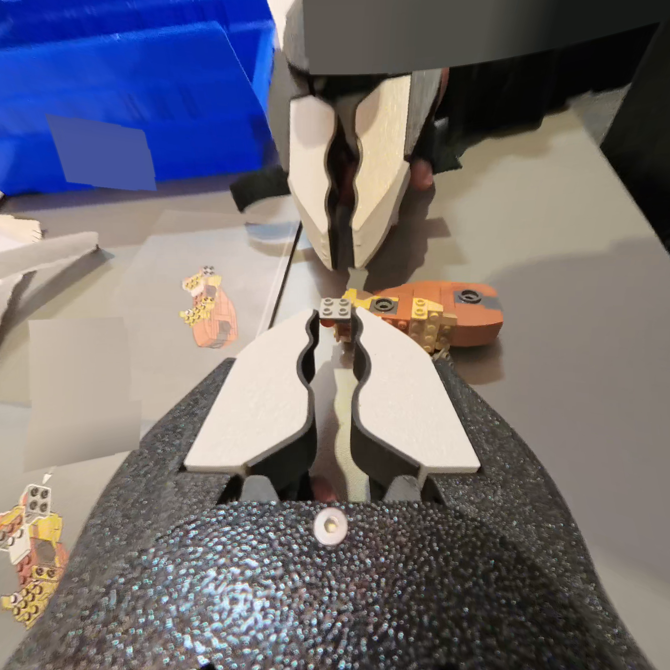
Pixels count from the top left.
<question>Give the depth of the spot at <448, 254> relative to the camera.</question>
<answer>Approximately 0.211 meters.</answer>
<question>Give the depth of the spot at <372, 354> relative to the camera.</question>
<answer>Approximately 0.097 meters.</answer>
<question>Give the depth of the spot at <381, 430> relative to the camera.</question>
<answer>Approximately 0.070 meters.</answer>
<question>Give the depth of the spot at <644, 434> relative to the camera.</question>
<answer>Approximately 0.145 meters.</answer>
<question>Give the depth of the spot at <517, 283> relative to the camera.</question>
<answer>Approximately 0.194 meters.</answer>
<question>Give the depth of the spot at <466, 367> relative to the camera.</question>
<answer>Approximately 0.169 meters.</answer>
